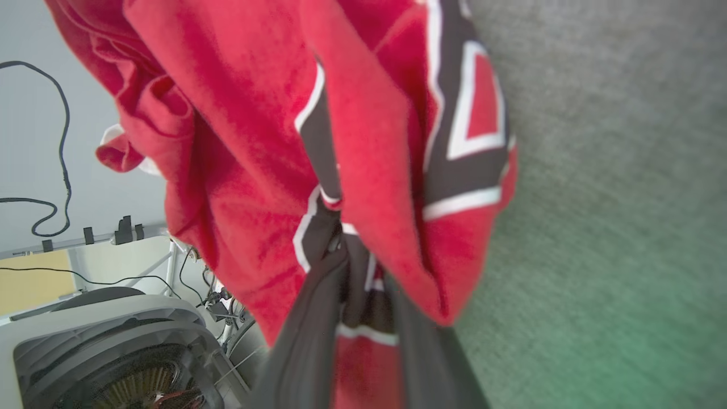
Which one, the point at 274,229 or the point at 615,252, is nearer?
the point at 615,252

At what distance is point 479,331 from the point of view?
84 millimetres

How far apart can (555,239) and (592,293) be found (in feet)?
0.049

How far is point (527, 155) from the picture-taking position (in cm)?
6.3

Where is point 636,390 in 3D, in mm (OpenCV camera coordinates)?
(66, 45, 62)

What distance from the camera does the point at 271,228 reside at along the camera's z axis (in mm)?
110

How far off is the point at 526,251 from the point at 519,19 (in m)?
0.053

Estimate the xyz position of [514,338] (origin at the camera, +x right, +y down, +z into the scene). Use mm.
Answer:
(43, 38, 78)

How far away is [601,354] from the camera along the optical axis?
0.065 meters

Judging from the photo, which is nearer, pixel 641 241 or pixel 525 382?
pixel 641 241

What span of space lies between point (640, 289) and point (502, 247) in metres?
0.029

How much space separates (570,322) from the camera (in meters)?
0.067

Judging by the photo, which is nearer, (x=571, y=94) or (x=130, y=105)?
(x=571, y=94)

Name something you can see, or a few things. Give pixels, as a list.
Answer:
- garment [245,142]

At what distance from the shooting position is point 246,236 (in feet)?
0.371

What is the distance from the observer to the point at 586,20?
0.051 meters

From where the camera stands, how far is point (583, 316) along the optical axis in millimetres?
65
